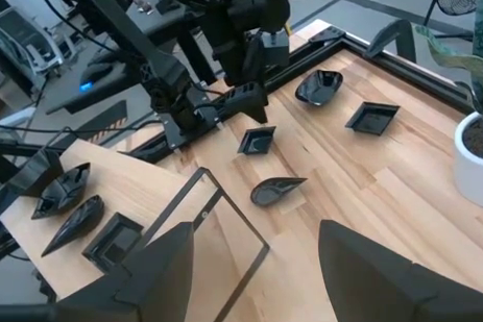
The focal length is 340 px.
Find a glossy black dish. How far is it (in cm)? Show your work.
Position in the image: (61, 196)
Opposite edges: (31, 217), (89, 174)
Size in the image = √((89 − 31)² + (217 − 174)²) = 72 px
True size ≈ 10.1 cm
Depth = focal length × true size ÷ size in the image = 340 × 10.1 ÷ 72 = 47.7 cm
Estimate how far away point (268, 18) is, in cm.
45.8
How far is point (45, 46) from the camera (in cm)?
364.7
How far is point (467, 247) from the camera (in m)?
0.361
